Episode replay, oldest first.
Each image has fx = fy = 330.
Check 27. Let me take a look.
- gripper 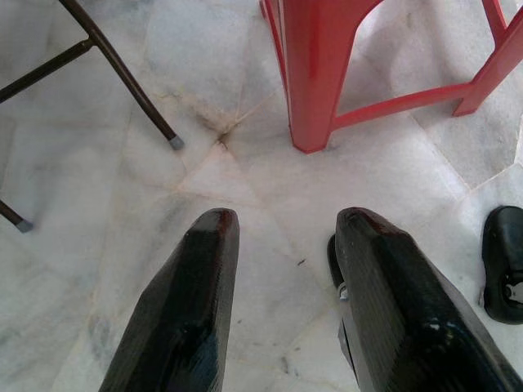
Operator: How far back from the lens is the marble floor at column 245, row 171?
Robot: 26.1 inches
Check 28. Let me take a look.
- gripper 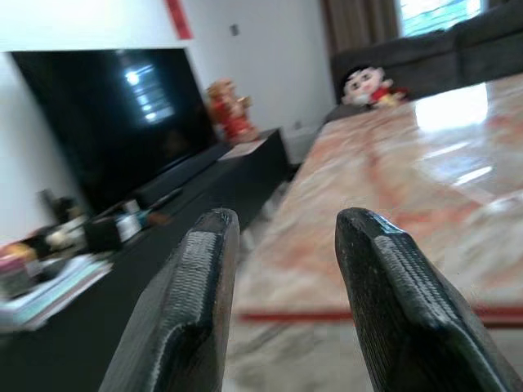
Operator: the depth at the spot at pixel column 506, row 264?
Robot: 10.2 inches
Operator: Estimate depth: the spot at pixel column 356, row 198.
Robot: 18.3 inches
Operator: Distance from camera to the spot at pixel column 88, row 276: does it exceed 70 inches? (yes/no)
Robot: no
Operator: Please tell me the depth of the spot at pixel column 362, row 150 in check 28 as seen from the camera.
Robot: 26.6 inches
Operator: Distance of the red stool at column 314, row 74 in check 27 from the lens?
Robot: 13.7 inches
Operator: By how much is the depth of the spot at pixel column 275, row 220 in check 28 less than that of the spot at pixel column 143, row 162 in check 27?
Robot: 8.8 inches
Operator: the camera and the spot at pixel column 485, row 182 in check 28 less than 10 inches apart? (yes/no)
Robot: no
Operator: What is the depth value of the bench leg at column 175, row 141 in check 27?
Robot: 26.8 inches
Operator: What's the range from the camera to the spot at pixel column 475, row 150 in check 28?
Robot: 19.2 inches
